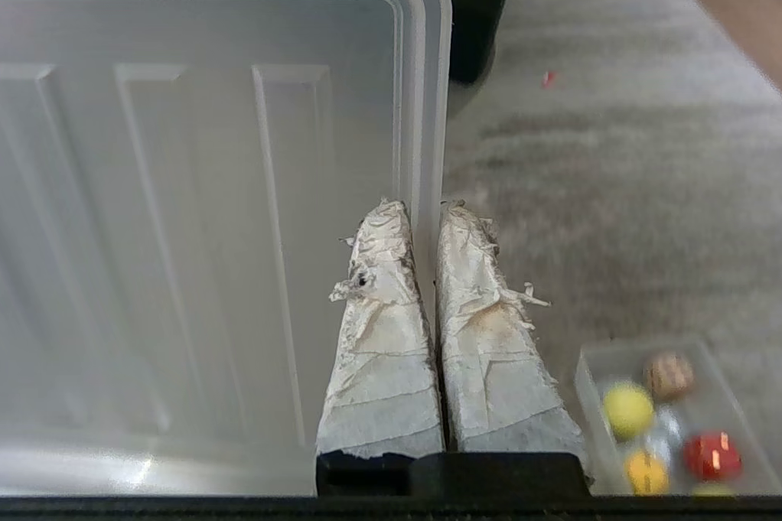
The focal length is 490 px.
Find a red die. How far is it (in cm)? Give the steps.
Location: (712, 454)
Endpoints: (686, 466), (735, 448)
Size in pixels = √((735 − 686)² + (466 − 448)²) = 52 px
Actual size ≈ 6.3 cm
Distance from the camera = focal length × actual size / size in pixels = 490 × 6.3 / 52 = 59.4 cm
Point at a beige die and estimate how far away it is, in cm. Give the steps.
Location: (668, 374)
Endpoints: (663, 352), (675, 400)
Size in pixels = √((675 − 663)² + (400 − 352)²) = 49 px
Actual size ≈ 6.7 cm
Distance from the camera = focal length × actual size / size in pixels = 490 × 6.7 / 49 = 67.0 cm
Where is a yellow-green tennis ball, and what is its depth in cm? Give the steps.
Location: (627, 410)
Endpoints: (619, 381), (638, 435)
Size in pixels = √((638 − 619)² + (435 − 381)²) = 57 px
Actual size ≈ 7.3 cm
Distance from the camera = focal length × actual size / size in pixels = 490 × 7.3 / 57 = 62.8 cm
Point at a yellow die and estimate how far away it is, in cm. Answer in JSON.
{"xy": [645, 470], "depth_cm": 60.8}
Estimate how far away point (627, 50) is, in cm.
127.3
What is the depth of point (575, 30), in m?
1.34
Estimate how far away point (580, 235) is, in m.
0.91
